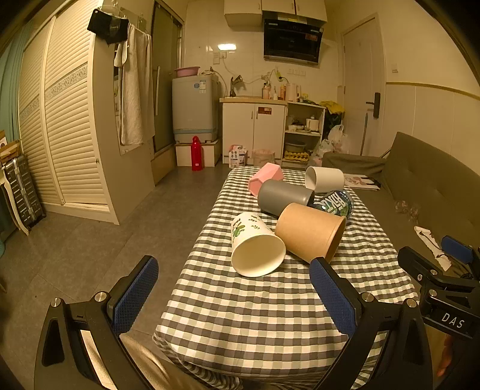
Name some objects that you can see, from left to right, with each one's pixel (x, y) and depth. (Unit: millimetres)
white towel: [137, 126], 1102 mm
gray washing machine: [195, 101], 1701 mm
red bottle: [196, 148], 1874 mm
white paper cup: [256, 251], 225 mm
pink cup: [270, 170], 434 mm
gray cup: [274, 196], 336 mm
brown paper cup: [309, 233], 220 mm
white paper cup: [319, 179], 420 mm

